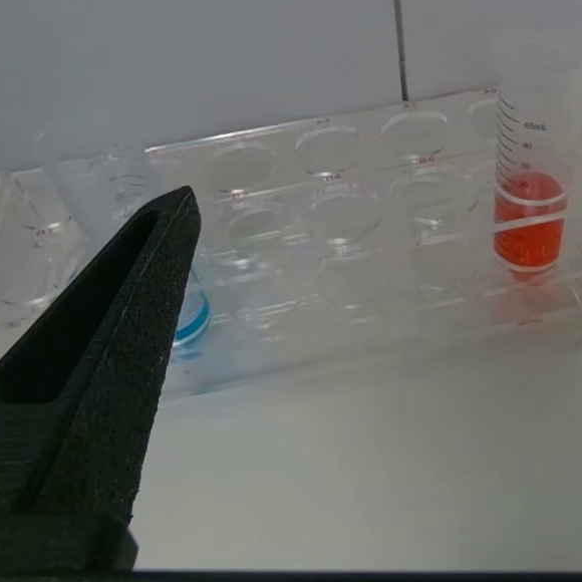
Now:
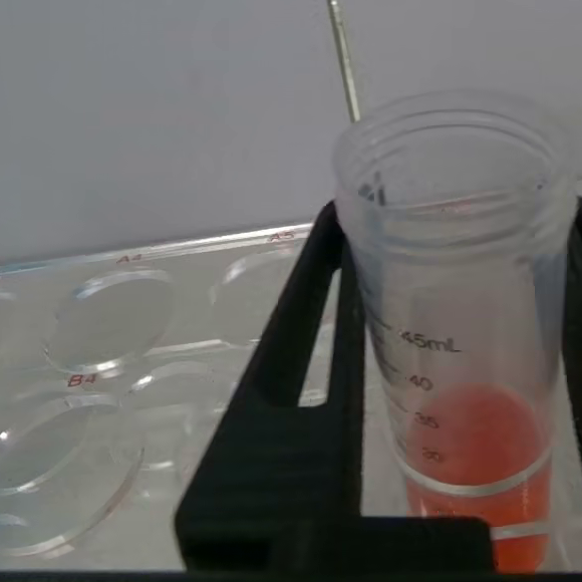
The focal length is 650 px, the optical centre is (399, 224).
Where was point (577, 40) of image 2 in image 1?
out of view
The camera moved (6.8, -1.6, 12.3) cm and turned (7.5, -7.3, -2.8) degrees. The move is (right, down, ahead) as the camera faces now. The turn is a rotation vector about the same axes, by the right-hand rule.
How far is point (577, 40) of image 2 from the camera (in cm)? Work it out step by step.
Same point in image 1: out of view, so can't triangulate
Depth ≈ 24.7 cm
